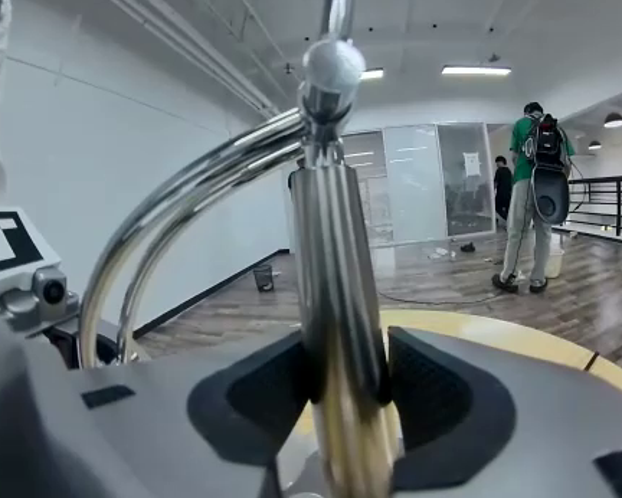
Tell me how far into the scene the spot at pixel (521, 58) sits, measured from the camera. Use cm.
About 193.3 cm
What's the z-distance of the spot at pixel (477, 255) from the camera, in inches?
About 99.7 in
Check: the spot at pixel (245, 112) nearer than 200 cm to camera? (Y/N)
N
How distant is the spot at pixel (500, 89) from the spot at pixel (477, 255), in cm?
About 377.2 cm
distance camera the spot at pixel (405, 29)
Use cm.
About 222.7 cm
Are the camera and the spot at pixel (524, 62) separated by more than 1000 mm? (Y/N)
Y
